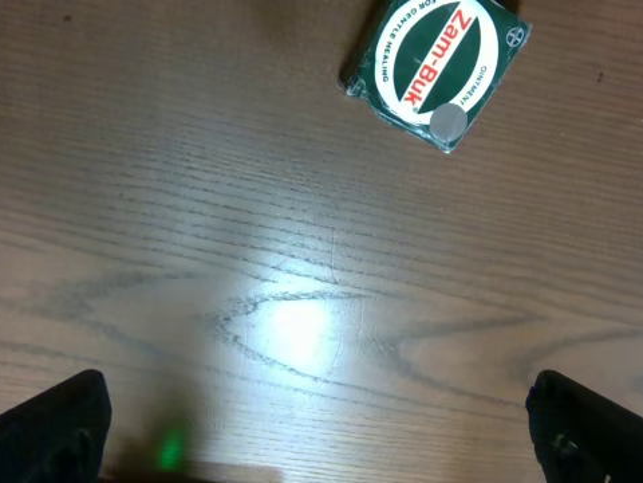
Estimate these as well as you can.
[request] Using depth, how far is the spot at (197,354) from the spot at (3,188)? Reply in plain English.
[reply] Roughly 149 mm.
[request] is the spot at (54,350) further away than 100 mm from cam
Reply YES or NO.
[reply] YES
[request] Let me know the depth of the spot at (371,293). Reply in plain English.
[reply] It's about 271 mm away.
